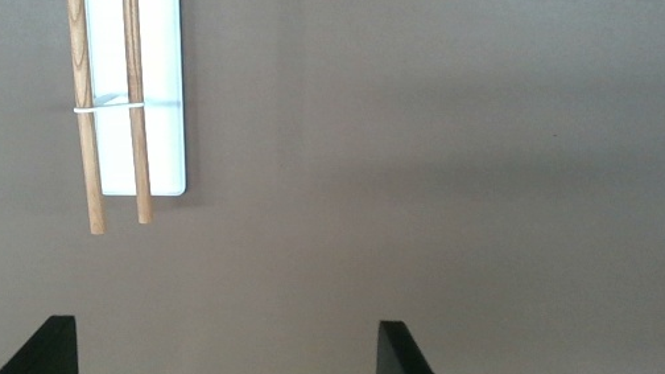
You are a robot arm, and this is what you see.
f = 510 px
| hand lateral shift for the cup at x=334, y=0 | Not in frame |
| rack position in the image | x=131, y=91 |
